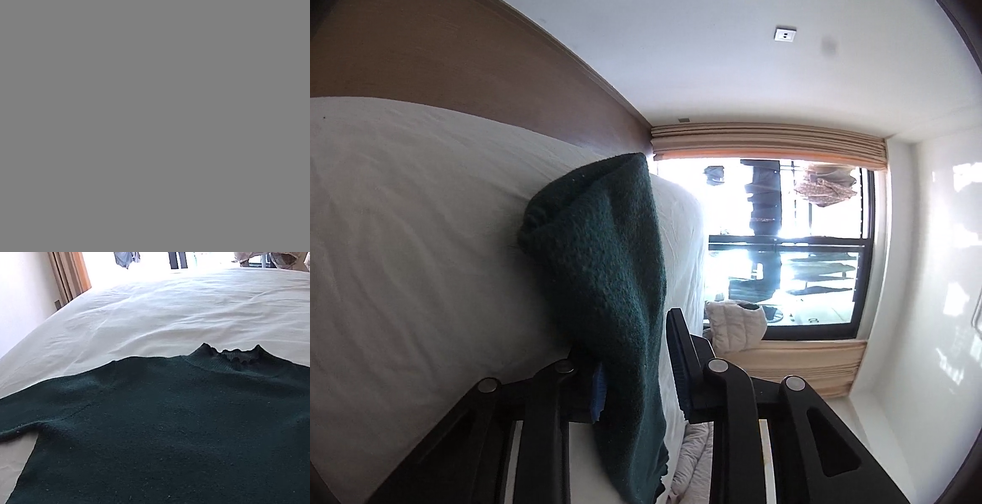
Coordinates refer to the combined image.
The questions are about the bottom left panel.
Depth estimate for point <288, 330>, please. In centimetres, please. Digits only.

53.2

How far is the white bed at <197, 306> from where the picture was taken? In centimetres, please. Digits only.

73.2

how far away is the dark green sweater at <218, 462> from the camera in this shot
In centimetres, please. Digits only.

24.1

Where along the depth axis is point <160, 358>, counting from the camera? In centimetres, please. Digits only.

44.1

